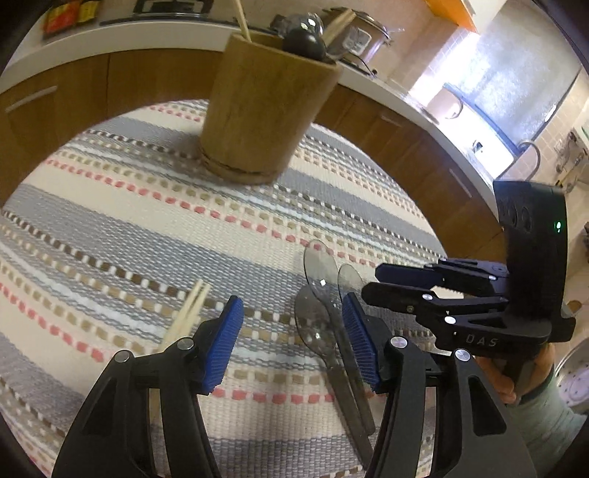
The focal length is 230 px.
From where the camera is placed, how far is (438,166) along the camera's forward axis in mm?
761

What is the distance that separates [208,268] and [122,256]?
63 millimetres

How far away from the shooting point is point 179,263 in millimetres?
139

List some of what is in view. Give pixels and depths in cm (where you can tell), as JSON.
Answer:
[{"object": "wooden utensil holder", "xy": [261, 107], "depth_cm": 13.7}, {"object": "striped cloth", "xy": [129, 205], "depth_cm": 13.9}, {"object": "sink tap", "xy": [539, 160]}]

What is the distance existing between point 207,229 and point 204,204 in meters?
0.02

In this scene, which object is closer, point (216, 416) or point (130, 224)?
point (216, 416)

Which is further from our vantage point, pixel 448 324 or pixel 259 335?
pixel 259 335

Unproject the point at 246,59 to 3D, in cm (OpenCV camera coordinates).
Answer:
(-3.1, -11.9, 10.8)

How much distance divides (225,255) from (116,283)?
82 millimetres

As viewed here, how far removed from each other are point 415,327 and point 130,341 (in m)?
0.25

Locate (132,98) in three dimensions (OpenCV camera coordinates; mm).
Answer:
(-298, -267, 271)

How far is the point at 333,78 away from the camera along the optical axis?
131mm

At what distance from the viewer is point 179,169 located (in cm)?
17.7

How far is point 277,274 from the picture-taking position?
16.9 centimetres

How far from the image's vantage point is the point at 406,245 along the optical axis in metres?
0.27

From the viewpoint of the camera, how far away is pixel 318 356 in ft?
0.48

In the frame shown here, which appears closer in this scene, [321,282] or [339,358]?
[339,358]

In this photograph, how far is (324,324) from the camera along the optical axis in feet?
0.54
